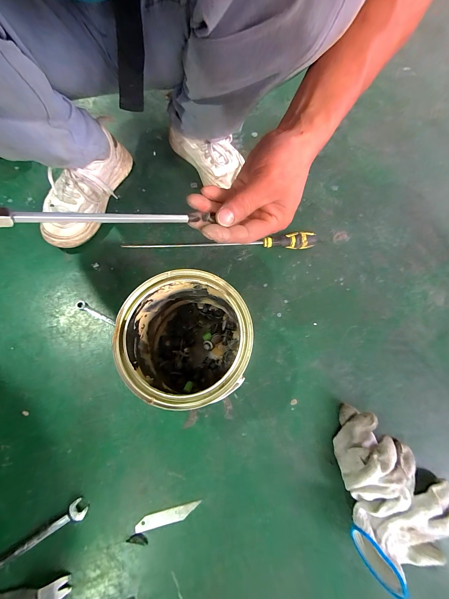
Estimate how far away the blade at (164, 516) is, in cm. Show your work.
Edges: (134, 527), (195, 508)
Physical size across the line of sight ≈ 9.3 cm
Size in the image = √((195 - 134)² + (527 - 508)²) = 64 px
Focal length ≈ 230 px
Distance from the camera = focal length × physical size / size in the image = 230 × 9.3 / 64 = 33.4 cm
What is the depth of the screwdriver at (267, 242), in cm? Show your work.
Edges: (122, 245), (314, 245)
Physical size across the line of sight ≈ 38.3 cm
Size in the image = 314 - 122 = 192 px
Distance from the camera = focal length × physical size / size in the image = 230 × 38.3 / 192 = 45.9 cm
